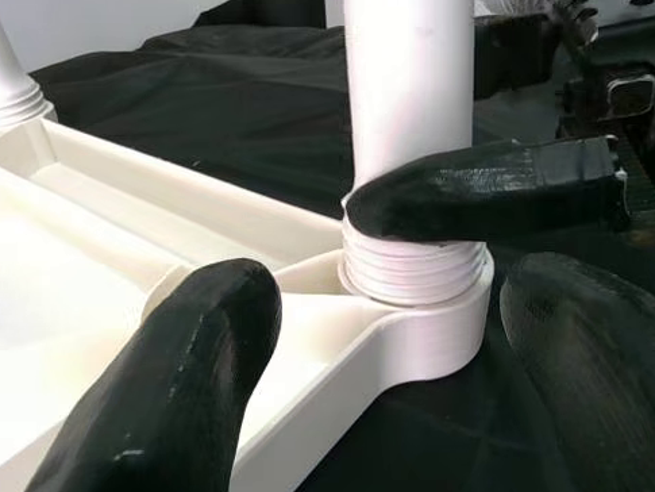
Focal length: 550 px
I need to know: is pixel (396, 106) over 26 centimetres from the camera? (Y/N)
N
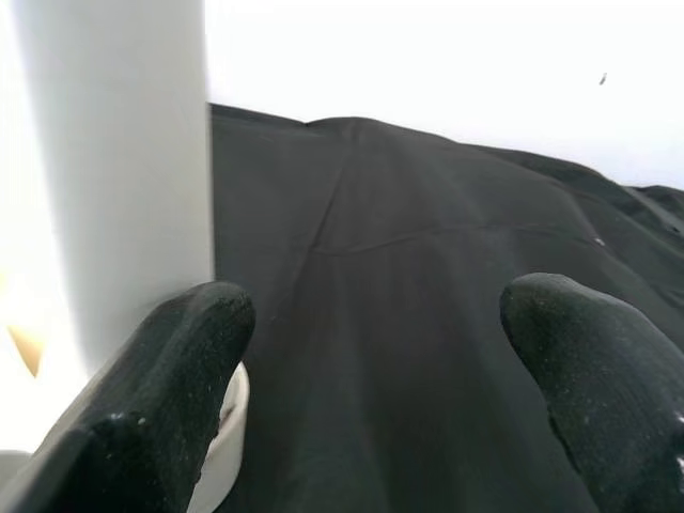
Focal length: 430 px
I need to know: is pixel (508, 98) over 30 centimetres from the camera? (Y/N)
Y
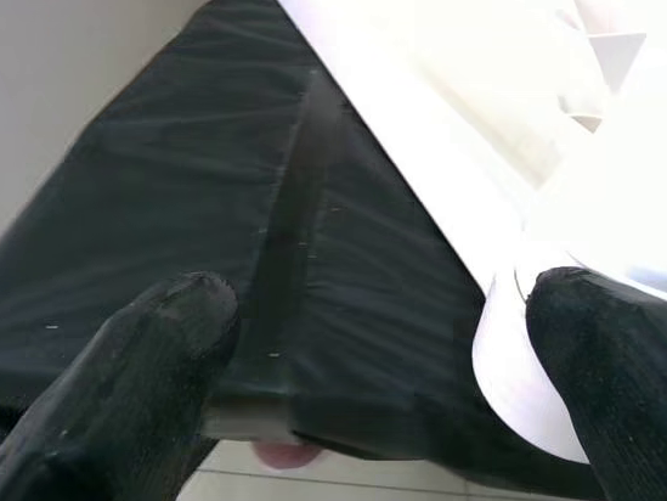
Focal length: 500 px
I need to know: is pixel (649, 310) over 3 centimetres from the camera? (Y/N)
Y
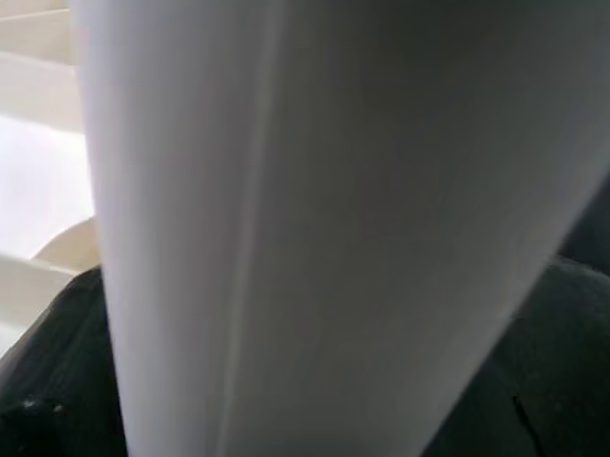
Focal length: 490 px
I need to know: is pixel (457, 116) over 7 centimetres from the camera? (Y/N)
N
